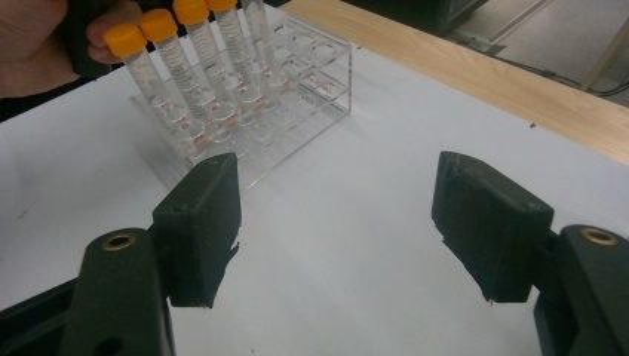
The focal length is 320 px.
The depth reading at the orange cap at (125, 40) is 192 mm.
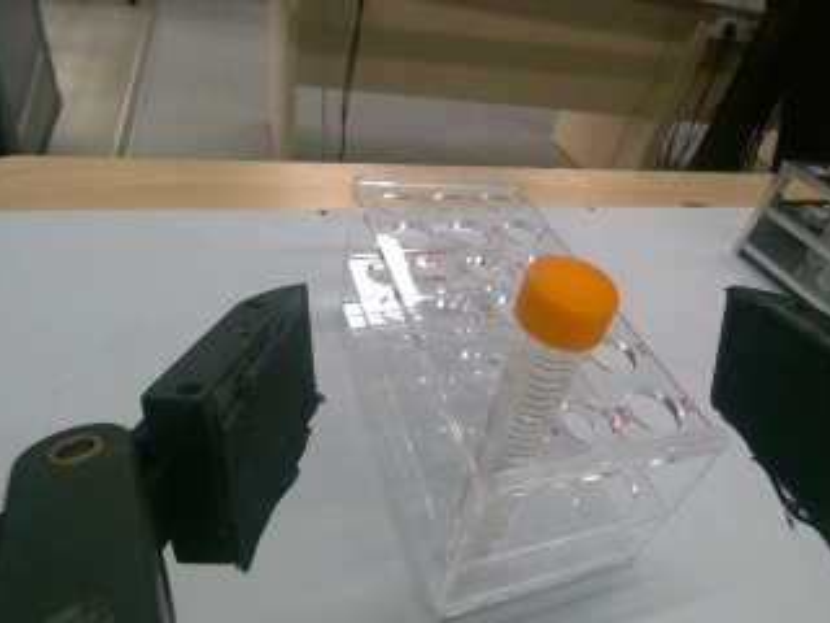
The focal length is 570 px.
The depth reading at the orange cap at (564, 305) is 114 mm.
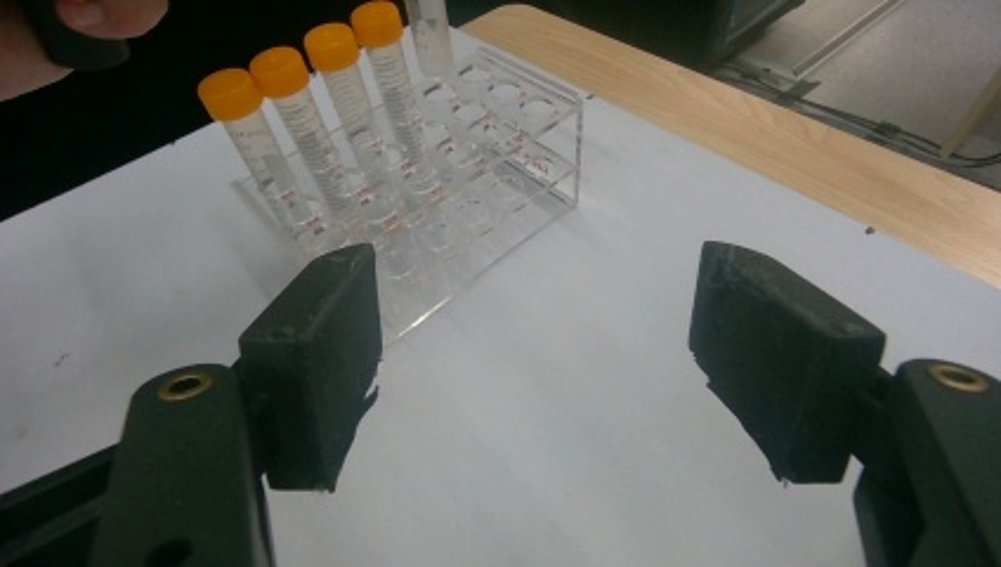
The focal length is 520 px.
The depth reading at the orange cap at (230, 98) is 194 mm.
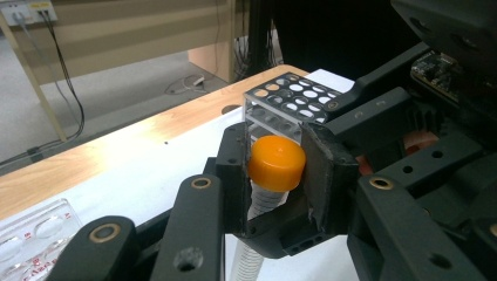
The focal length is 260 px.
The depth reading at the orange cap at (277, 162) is 90 mm.
